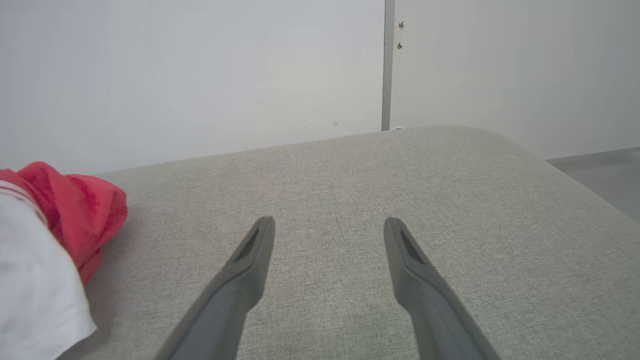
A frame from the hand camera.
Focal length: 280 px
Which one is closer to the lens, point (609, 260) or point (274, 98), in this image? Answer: Point (609, 260)
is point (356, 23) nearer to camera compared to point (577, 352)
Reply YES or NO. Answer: NO
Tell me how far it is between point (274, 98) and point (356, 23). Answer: 0.195 m
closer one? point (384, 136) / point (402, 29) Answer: Point (384, 136)
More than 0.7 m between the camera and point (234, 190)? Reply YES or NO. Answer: NO
